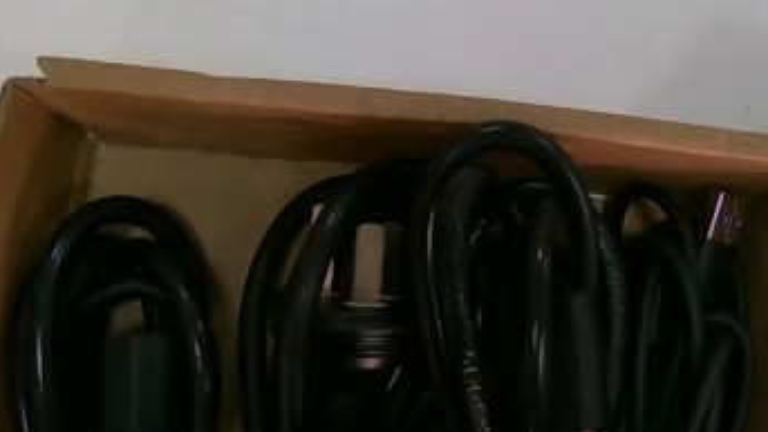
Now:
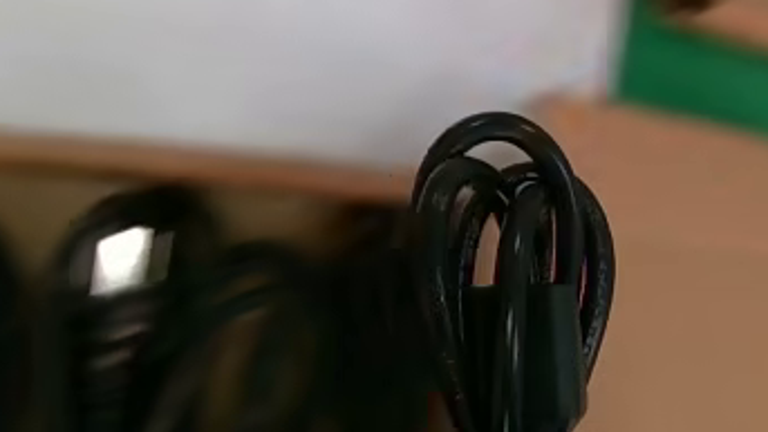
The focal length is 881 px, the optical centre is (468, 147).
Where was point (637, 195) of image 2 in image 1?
out of view
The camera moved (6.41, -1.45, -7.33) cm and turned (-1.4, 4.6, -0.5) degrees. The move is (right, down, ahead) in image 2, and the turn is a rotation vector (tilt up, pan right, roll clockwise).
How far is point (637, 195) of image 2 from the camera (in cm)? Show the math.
In image 1: out of view, so can't triangulate
Depth: about 33.2 cm
